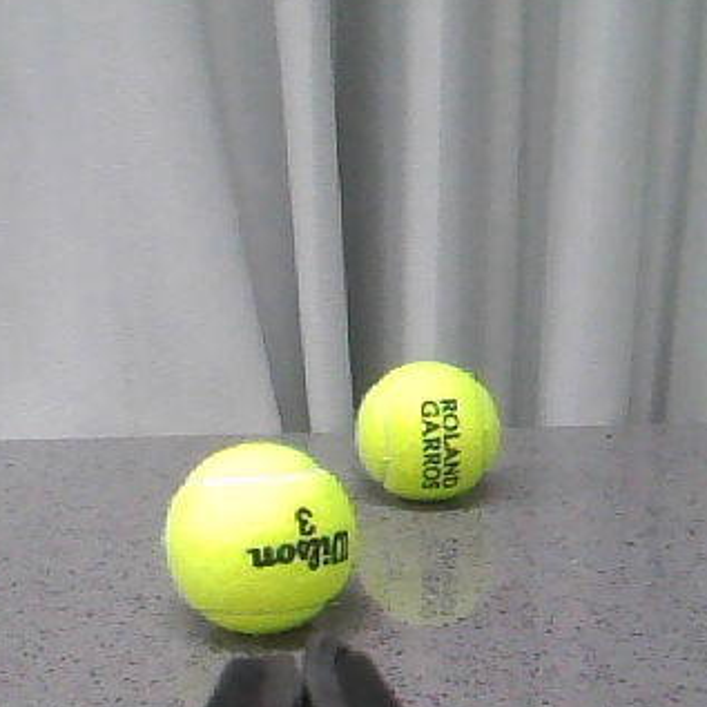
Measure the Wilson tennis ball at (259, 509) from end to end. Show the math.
True size: about 6.6 cm
Opposite edges: (259, 442), (259, 632)
Size in pixels = 632 - 442 = 190 px
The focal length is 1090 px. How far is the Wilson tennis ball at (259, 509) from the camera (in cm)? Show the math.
Distance = focal length * true size / size in pixels = 1090 * 6.6 / 190 = 37.9 cm
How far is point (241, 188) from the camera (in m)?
0.631
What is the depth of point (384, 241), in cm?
64.4
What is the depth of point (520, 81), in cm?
61.0
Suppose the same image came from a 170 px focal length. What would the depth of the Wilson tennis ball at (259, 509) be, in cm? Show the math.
Distance = focal length * true size / size in pixels = 170 * 6.6 / 190 = 5.9 cm
